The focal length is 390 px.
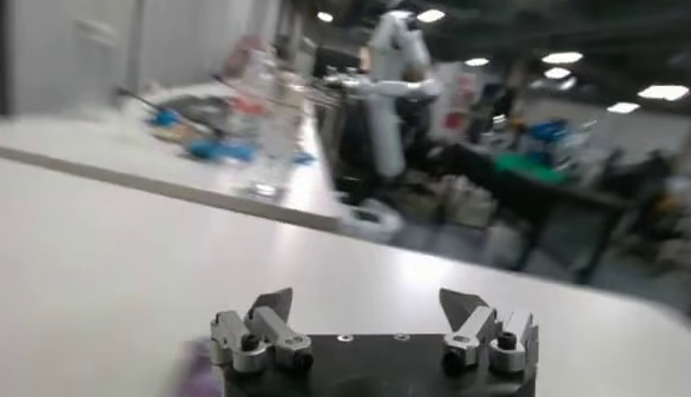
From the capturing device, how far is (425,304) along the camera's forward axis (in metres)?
0.46

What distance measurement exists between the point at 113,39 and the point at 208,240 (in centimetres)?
59.7

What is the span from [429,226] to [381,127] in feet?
4.49

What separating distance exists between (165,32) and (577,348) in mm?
3422

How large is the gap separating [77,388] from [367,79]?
197.6 cm

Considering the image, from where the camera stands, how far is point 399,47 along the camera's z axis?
6.599 ft

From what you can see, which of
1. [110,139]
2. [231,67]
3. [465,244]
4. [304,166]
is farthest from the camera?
[231,67]

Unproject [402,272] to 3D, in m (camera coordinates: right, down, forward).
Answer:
(0.078, 0.101, 0.528)

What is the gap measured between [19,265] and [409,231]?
2796mm

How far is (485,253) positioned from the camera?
116.93 inches

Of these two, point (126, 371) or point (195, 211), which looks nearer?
point (126, 371)

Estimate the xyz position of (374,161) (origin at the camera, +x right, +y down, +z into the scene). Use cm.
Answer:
(16.9, -21.4, 228.8)

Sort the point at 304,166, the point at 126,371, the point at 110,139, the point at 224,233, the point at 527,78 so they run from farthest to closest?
the point at 527,78 → the point at 304,166 → the point at 110,139 → the point at 224,233 → the point at 126,371

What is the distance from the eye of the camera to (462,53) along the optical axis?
5.75m

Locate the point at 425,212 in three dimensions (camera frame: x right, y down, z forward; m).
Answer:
(0.726, 0.130, 3.541)

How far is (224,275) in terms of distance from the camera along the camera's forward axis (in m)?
0.41

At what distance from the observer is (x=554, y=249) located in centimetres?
227.8

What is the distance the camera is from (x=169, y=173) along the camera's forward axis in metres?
0.64

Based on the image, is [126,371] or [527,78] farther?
[527,78]

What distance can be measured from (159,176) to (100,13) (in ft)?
7.29

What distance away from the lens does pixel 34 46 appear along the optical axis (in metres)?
1.81

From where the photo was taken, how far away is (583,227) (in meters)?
2.14

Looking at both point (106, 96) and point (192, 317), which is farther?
point (106, 96)
